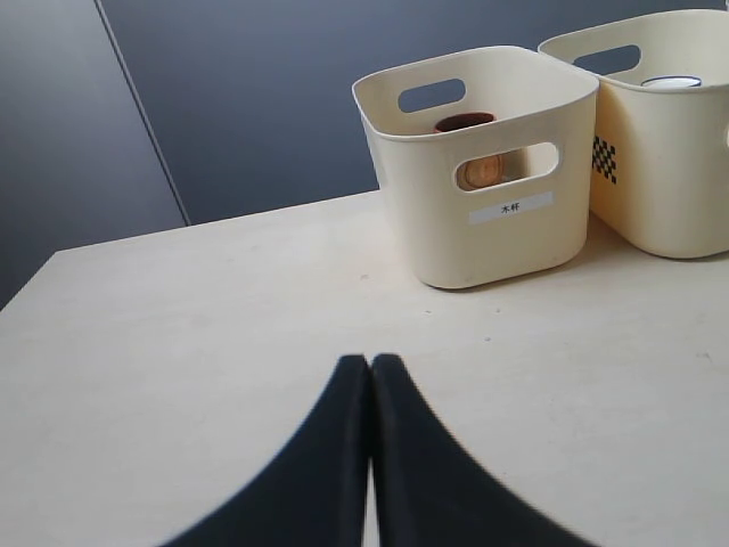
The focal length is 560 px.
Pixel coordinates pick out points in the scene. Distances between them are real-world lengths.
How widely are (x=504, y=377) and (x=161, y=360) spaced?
0.974 feet

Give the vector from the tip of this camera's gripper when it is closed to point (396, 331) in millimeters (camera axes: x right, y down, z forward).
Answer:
(27, 38, 350)

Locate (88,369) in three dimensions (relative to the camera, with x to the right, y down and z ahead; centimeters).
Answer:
(-24.6, 10.9, 50.8)

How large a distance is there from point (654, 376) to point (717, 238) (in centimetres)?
15.9

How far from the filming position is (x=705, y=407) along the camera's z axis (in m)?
0.35

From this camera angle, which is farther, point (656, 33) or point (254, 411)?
point (656, 33)

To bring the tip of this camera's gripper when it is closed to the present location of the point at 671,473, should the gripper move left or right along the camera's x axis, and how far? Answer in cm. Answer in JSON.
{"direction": "right", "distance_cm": 16.8}

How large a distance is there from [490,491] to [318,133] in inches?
40.76

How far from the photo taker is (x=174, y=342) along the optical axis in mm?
521

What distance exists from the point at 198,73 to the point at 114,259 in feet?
1.50

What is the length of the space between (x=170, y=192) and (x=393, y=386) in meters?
1.09

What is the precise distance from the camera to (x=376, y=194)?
0.72 m

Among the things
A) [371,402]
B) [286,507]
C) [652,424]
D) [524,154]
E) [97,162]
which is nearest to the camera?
[286,507]

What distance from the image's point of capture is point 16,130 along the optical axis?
3.362ft

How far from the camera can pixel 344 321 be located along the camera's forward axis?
1.627ft

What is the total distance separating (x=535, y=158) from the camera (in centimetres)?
56.9

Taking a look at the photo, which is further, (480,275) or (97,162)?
(97,162)

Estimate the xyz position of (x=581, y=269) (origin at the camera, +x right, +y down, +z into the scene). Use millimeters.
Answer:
(194, 19, 499)

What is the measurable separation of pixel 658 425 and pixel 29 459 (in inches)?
17.26

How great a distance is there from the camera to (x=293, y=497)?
0.222 ft

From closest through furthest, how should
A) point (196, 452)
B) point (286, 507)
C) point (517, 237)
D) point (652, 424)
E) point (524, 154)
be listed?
point (286, 507) → point (652, 424) → point (196, 452) → point (517, 237) → point (524, 154)

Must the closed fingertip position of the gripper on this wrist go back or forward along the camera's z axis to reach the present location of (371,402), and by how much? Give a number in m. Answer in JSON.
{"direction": "back", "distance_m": 0.023}

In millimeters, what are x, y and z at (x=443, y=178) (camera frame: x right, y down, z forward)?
(64, -55, 441)

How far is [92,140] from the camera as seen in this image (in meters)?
1.05

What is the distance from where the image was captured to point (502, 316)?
0.46m

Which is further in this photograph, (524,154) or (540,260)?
(524,154)

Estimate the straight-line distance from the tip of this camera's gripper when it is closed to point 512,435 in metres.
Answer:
0.27
